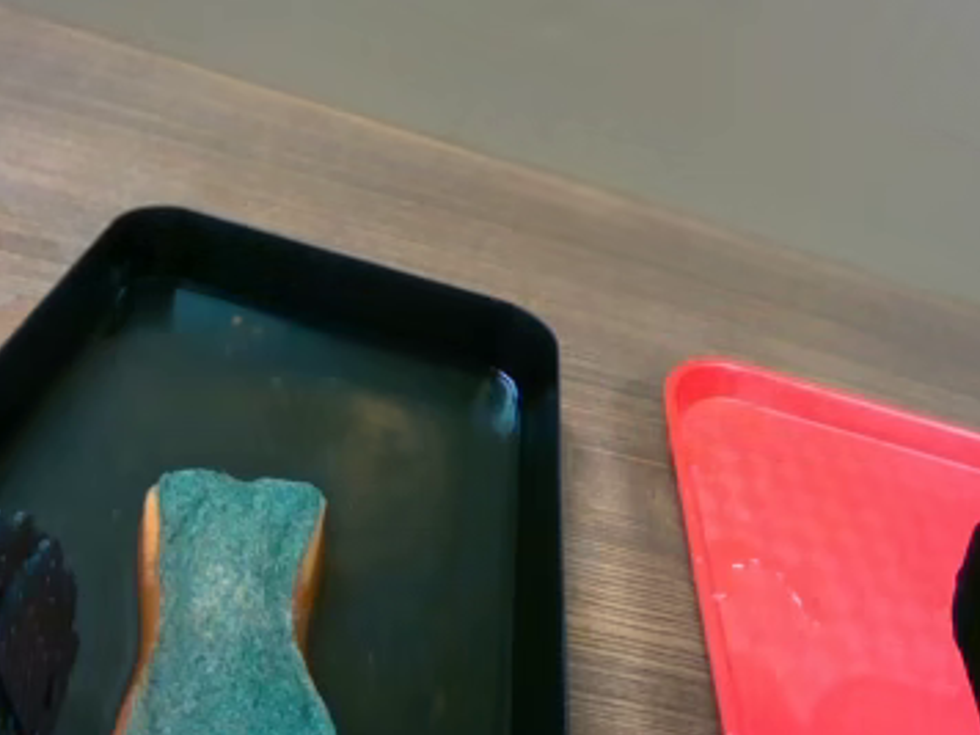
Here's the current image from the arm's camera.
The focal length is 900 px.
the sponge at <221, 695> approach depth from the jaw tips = 8 cm
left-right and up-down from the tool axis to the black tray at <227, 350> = 12 cm to the left, then 12 cm down
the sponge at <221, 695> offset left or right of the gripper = 7 cm to the left
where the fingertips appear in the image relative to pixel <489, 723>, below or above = above
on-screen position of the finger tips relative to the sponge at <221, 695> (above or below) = above
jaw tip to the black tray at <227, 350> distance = 29 cm
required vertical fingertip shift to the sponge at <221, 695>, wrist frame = 12 cm down
